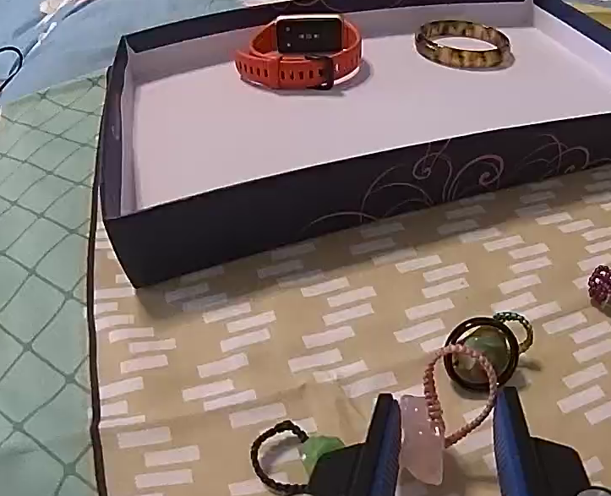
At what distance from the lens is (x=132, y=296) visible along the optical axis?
0.598 ft

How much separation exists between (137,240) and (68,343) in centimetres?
4.4

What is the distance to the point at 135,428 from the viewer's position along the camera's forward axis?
143 millimetres

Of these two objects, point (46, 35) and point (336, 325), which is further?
point (46, 35)

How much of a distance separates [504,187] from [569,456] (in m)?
0.14

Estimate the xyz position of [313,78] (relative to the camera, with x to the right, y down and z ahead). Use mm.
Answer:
(1, -90, 270)

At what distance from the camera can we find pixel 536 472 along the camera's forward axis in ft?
0.26

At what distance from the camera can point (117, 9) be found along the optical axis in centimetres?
55.2

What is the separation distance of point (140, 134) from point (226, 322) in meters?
0.14

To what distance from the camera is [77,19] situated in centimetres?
56.5

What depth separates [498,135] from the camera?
184mm

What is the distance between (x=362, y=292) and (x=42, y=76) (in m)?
0.47

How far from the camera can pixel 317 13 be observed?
1.042ft

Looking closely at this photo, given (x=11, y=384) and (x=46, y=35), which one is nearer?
(x=11, y=384)

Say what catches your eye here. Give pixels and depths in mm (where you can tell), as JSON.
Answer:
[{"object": "round green-stone ring", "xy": [482, 362]}, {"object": "mottled amber bangle", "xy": [465, 43]}, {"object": "pale pink crystal pendant", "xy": [421, 444], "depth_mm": 119}, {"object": "dark blue box lid", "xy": [404, 176], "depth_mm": 185}, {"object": "green stone", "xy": [290, 446], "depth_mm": 136}, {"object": "patterned bedspread", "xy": [270, 336], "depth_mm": 165}]

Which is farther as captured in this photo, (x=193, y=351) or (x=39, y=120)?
(x=39, y=120)

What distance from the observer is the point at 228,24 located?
306 mm

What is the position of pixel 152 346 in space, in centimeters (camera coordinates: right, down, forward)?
(-5.2, 3.1, 16.5)
